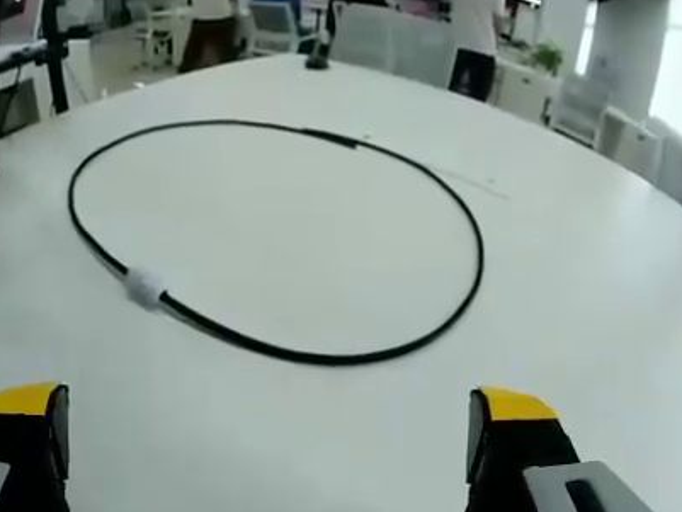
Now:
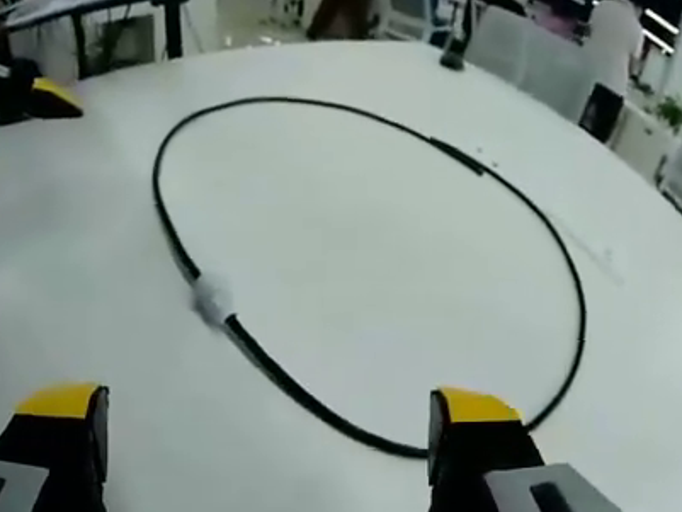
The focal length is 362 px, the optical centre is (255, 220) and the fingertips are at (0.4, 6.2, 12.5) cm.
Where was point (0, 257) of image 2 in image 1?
out of view
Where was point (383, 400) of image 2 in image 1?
[310, 329]
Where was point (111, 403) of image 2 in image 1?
[71, 402]
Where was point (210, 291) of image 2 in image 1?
[139, 277]
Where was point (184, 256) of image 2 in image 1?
[111, 260]
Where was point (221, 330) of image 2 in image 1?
[158, 308]
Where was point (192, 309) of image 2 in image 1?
[128, 299]
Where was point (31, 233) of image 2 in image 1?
out of view
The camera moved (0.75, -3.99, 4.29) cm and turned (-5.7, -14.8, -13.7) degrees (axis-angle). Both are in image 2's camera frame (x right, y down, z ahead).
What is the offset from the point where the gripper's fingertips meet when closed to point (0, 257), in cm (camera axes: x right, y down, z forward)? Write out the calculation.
Match in image 1: out of view, so can't triangulate
Depth by eye ≈ 24.0 cm
Right of the camera ≈ -20.7 cm
Down from the camera ≈ 3.0 cm
From the fingertips = (right, down, depth) - fingertips = (-20.7, 3.0, 24.0) - (0.4, 6.2, 12.5) = (-21.1, -3.2, 11.5) cm
Would the fingertips close on that exact spot? no
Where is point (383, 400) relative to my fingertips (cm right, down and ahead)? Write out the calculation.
Match in image 1: (310, 329)
Lens distortion: too large to triangulate
Depth by eye ≈ 18.2 cm
Right of the camera ≈ 7.4 cm
Down from the camera ≈ 10.4 cm
From the fingertips = (right, down, depth) - fingertips = (7.4, 10.4, 18.2) - (0.4, 6.2, 12.5) = (7.0, 4.2, 5.7) cm
Would the fingertips close on that exact spot? no
